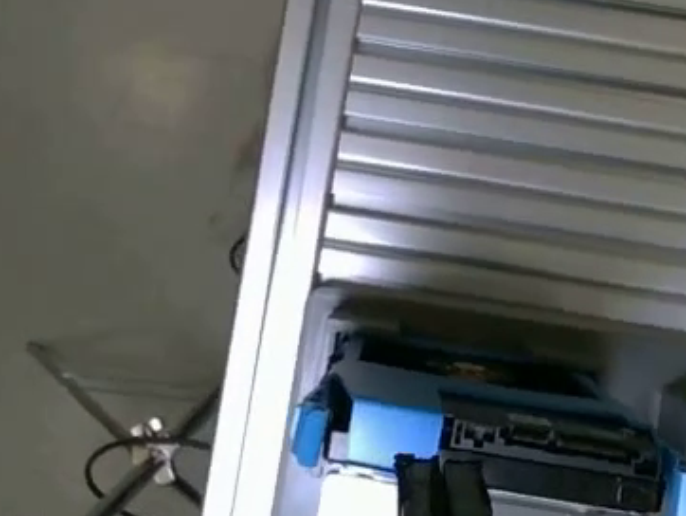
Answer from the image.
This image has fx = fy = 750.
Estimate the true distance between pixel (677,124) and pixel (237,219). Answer: 36.8 inches.
depth from camera for pixel (486,317) Answer: 14.5 inches.
Between pixel (65,128) and pixel (448,92), which is further from where the shot was taken? Answer: Pixel (65,128).
Estimate the distance from the camera to pixel (237,219). Answer: 48.5 inches.
Is pixel (677,124) less than 30 inches away from where the picture was taken? Yes or no? Answer: Yes.
I want to know how far pixel (476,399) is from the camera. Answer: 9.5 inches.
What distance separates pixel (167,340) from the camera? Answer: 49.0 inches.
